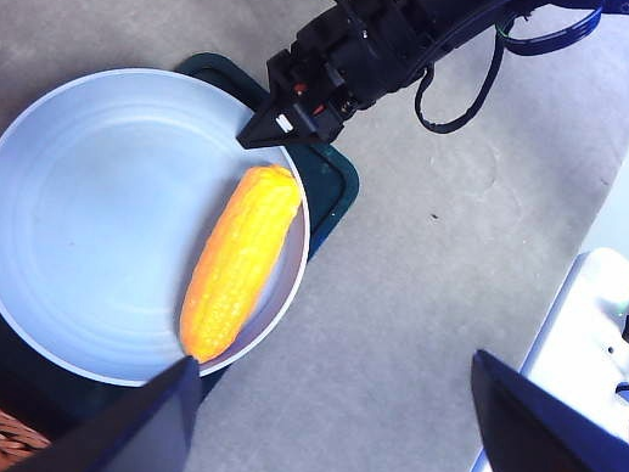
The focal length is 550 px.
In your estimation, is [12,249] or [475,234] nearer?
[12,249]

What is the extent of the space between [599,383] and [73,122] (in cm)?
45.6

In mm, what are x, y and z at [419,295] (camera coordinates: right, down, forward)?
(83, 47, 437)

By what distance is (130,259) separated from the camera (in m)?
0.38

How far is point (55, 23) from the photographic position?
411mm

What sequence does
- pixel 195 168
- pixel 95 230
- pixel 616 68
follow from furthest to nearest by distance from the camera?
pixel 616 68, pixel 195 168, pixel 95 230

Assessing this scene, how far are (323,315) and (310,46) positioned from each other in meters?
0.19

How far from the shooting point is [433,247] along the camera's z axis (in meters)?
0.45

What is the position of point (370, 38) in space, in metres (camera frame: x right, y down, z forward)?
(0.031, -0.109, 0.304)

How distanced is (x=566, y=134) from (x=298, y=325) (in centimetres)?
32.0

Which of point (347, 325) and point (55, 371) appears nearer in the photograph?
point (55, 371)

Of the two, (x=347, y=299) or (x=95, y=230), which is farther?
(x=347, y=299)

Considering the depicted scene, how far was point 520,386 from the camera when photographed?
0.10 metres

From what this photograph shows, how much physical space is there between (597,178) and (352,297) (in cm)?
27.7

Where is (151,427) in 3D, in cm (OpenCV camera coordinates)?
(-2.8, 3.3, 9.7)

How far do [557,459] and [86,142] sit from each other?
1.241 ft

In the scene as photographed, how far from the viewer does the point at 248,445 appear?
0.38m

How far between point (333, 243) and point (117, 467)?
34.6cm

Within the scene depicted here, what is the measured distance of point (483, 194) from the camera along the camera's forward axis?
0.48 metres

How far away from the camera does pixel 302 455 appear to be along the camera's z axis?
383 mm

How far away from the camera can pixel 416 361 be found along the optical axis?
0.42m

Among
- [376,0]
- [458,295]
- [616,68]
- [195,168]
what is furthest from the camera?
[616,68]

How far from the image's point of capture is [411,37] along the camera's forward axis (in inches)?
11.52
